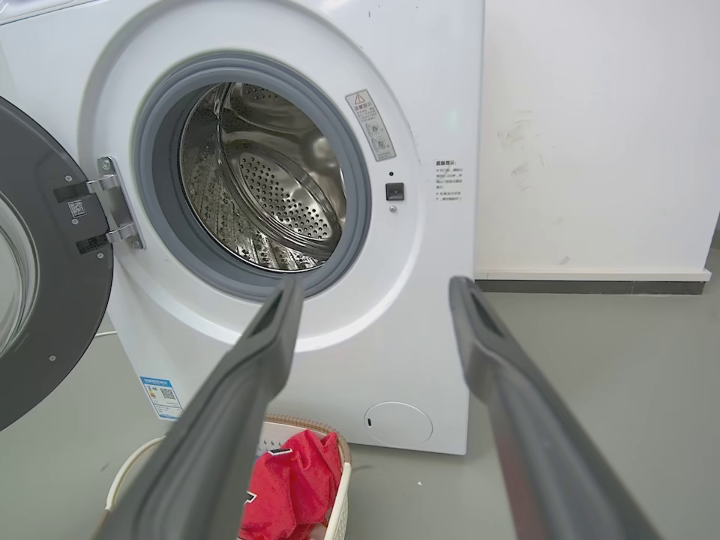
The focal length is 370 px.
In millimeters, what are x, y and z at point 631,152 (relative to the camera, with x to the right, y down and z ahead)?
(660, -286, 871)

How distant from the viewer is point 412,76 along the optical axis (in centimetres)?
37.3

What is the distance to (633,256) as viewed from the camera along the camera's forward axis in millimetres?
983

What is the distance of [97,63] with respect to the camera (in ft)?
1.47

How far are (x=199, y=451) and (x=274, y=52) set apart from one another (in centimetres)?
44.2

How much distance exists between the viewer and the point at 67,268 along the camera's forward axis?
0.50m

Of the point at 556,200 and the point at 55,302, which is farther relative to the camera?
the point at 556,200

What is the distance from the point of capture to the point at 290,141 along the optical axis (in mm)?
833

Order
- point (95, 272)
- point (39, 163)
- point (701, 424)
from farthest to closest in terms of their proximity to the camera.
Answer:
point (701, 424) > point (95, 272) > point (39, 163)

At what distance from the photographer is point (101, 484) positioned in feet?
2.22

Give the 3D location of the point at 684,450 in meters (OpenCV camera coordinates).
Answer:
(0.555, 0.310, 0.603)

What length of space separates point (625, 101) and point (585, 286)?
1.611 feet

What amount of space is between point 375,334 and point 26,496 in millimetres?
727

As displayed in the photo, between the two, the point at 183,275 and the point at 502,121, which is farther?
the point at 502,121

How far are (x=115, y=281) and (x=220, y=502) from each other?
2.162 feet

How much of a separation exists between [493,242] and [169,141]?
84.3cm

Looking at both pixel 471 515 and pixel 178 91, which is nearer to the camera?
pixel 178 91

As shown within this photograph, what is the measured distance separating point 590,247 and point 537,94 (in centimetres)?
43.7

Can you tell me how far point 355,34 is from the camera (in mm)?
367

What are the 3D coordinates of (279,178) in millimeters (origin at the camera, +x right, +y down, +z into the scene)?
(-189, -213, 865)

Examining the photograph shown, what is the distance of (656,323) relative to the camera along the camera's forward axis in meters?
0.90

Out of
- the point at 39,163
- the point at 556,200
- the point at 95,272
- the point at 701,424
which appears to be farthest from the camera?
the point at 556,200

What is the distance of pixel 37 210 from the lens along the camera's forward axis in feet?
1.51
